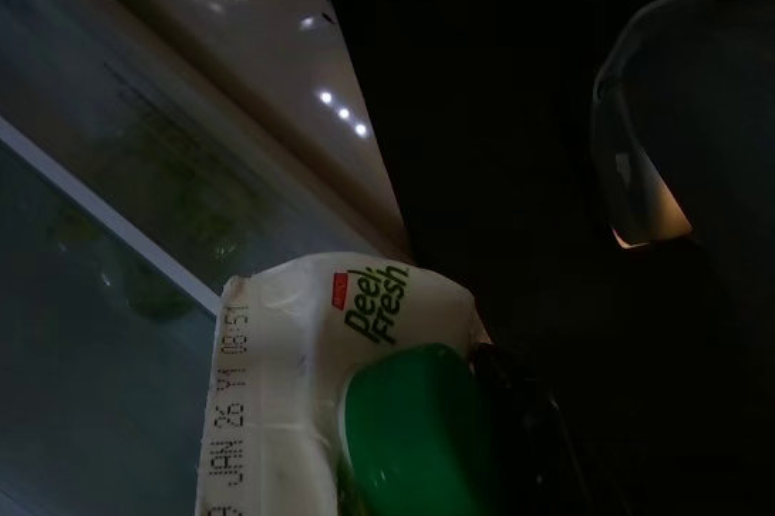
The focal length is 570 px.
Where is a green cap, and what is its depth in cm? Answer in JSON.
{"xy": [420, 438], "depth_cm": 6.9}
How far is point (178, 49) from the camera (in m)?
0.537
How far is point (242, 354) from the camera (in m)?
0.086
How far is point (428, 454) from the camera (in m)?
0.068
